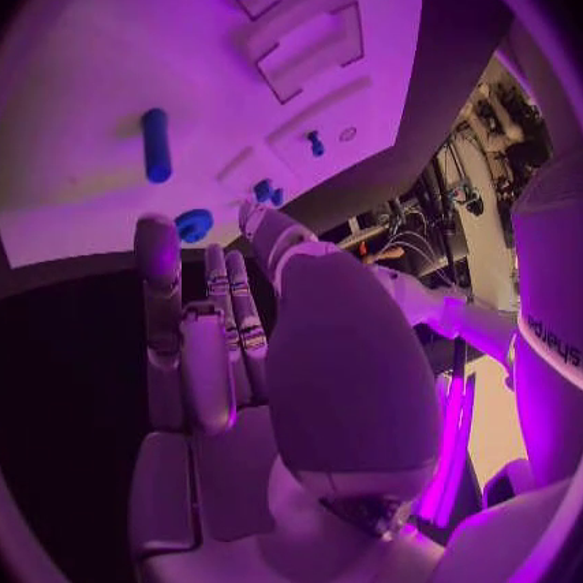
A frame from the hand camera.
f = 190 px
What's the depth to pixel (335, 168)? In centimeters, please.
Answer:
27.1 cm
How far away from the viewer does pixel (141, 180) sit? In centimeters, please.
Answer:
12.4 cm
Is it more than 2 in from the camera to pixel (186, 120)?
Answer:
yes
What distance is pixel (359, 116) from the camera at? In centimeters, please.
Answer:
16.5 cm
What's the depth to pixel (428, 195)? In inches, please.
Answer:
20.8 in
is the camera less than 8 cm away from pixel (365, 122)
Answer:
no
